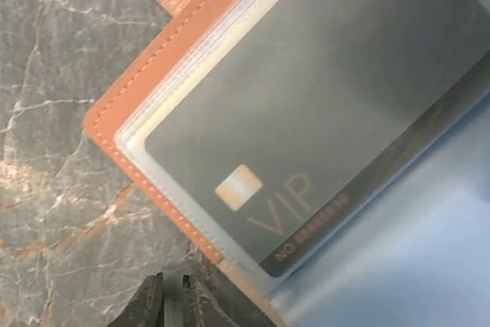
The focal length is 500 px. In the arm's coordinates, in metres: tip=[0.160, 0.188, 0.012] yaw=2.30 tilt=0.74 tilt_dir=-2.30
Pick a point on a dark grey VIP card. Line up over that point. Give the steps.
Dark grey VIP card: pixel (377, 51)
Spot straight below the gripper: (174, 278)
Error right in the picture ≈ 0.054 m
Error up in the picture ≈ 0.064 m
Picture right, in the arm's axes = (cos(yaw), sin(yaw)) = (cos(2.30), sin(2.30)) = (-0.666, 0.746)
Picture up, in the arm's axes = (-sin(yaw), cos(yaw)) = (-0.746, -0.666)
Move = error right × picture right + error up × picture up = 0.054 × (-0.666, 0.746) + 0.064 × (-0.746, -0.666) = (-0.084, -0.002) m
Goal = tip + move = (0.160, 0.188) + (-0.084, -0.002) = (0.076, 0.186) m
Length of the move = √((-0.084)² + (-0.002)²) = 0.084 m
Lined up before the move (within 0.02 m)? 0.084 ≥ 0.02, so no
